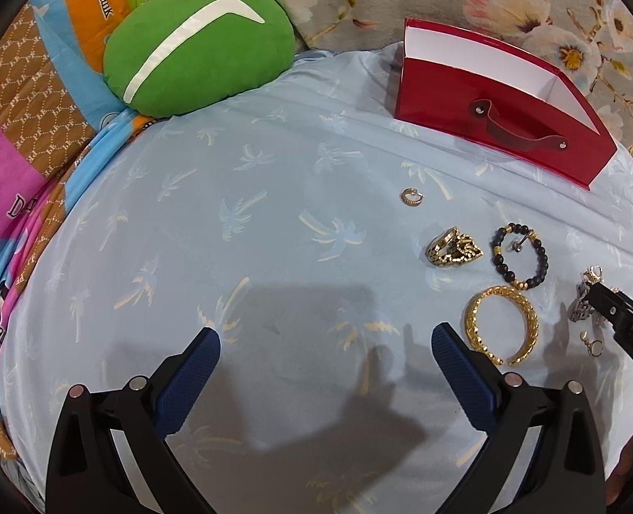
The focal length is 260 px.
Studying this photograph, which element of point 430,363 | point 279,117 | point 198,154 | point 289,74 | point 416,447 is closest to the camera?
point 416,447

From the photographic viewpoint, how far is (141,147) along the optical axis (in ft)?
0.973

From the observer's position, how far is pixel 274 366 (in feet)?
0.458

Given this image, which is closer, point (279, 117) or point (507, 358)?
point (507, 358)

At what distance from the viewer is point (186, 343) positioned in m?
0.149

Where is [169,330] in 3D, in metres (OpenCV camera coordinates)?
(-0.102, 0.051, 0.154)

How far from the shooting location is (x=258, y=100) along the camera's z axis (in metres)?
0.330

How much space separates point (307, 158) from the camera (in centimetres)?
23.7

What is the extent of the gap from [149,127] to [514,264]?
20.66 inches

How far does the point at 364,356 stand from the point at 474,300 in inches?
3.32

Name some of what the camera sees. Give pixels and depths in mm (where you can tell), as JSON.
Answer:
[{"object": "tiny gold earring", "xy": [412, 197], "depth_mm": 202}, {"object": "colourful blanket", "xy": [25, 138]}, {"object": "green cushion", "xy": [197, 49], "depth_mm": 278}, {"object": "bangle", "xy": [503, 323]}]

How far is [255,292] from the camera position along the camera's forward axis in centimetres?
16.6

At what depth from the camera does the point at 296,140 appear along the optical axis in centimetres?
25.7

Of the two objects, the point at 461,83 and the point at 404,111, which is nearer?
the point at 461,83

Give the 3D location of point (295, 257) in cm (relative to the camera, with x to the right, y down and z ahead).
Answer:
(-1.5, 0.0, 17.9)

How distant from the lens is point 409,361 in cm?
13.5

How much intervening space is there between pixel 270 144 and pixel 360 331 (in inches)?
8.27

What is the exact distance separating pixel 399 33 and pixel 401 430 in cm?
58.1
